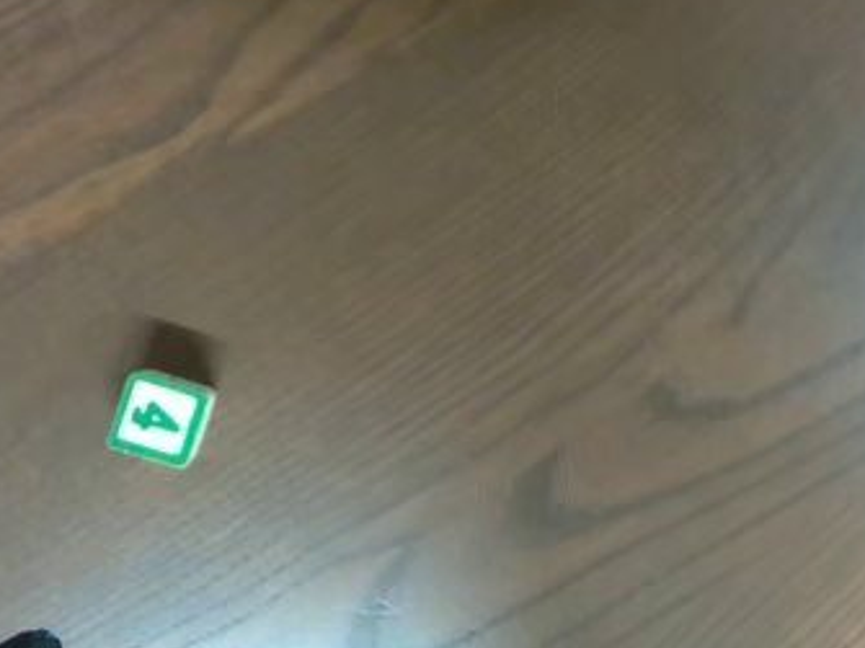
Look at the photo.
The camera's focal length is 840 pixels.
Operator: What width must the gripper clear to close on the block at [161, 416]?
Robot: About 1.2 in
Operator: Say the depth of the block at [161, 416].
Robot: About 12.1 in
